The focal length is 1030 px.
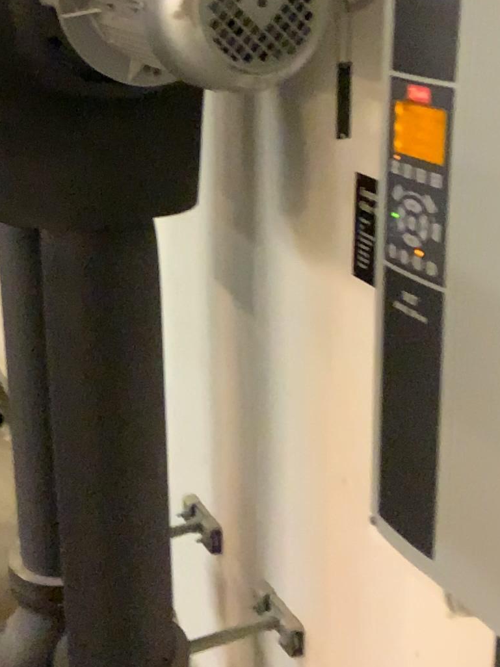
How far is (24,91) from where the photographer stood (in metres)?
1.10

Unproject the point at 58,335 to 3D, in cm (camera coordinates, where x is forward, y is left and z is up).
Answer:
(130, 24, 0)

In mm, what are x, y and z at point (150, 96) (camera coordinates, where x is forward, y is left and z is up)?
(1124, 109, 262)

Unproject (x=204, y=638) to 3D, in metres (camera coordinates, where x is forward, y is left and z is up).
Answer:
(1.64, 0.07, -0.46)

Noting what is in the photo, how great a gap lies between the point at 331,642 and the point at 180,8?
1.01 meters

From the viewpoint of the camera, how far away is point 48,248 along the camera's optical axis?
121 cm

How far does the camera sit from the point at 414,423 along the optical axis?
76 cm

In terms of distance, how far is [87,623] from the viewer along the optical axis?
145 centimetres

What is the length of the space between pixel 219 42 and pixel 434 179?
246 mm

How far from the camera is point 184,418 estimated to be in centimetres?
188

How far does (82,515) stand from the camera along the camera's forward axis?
140 centimetres

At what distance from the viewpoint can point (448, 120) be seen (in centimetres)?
64

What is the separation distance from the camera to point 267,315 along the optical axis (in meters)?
1.51

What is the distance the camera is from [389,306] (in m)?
0.74
